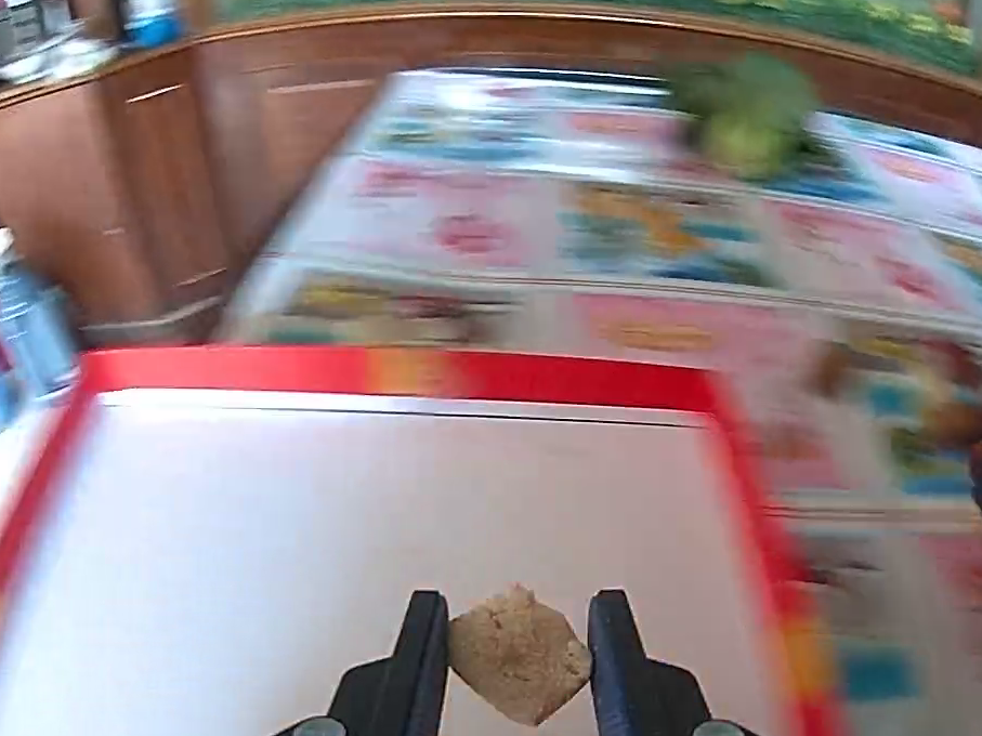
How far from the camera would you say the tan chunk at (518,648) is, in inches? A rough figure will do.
4 inches
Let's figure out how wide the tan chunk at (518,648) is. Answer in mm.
24 millimeters
